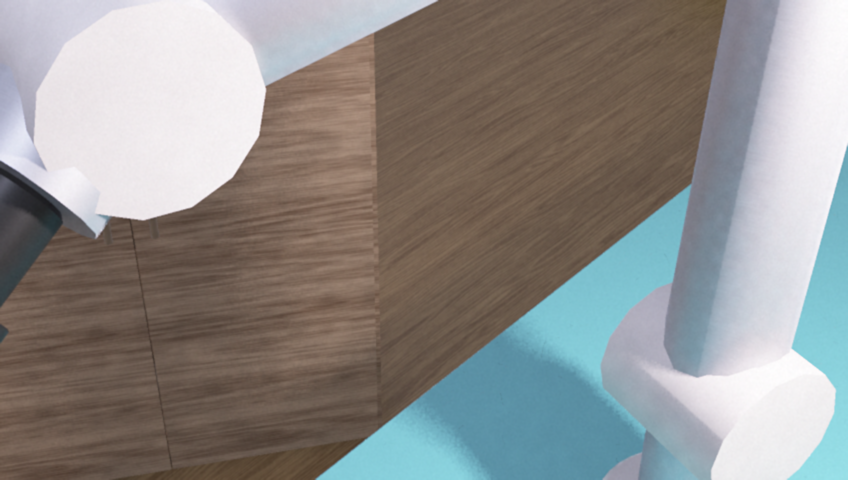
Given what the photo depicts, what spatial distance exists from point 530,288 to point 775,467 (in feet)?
4.833

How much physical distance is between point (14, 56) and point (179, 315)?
1.186 metres

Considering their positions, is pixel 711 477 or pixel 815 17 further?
pixel 711 477

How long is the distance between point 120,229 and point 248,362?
30.3cm

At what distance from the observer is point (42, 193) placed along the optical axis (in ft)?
1.597

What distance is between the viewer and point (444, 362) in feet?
6.623

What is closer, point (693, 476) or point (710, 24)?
point (693, 476)

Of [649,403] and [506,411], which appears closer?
[649,403]

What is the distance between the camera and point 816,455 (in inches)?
35.69

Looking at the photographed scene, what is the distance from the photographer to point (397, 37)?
10.260 ft

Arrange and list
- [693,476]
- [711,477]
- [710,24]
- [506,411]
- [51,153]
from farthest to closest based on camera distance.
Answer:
[710,24]
[506,411]
[693,476]
[711,477]
[51,153]

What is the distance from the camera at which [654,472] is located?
0.766 meters

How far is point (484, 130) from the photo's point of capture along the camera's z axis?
2.704 metres

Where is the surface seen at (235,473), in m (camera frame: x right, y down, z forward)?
(-0.295, 0.366, 1.798)

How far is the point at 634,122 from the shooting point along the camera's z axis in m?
2.740

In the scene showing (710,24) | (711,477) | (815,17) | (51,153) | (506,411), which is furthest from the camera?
(710,24)

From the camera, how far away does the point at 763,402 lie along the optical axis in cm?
67.7

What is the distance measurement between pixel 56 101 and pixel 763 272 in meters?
0.394

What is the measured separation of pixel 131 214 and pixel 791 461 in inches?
17.90

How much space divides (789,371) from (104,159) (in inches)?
16.58

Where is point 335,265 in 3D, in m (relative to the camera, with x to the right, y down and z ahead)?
(-0.128, 0.037, 1.655)

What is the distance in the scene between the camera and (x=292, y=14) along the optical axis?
19.37 inches

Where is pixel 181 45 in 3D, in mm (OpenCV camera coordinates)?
(-101, -81, 476)
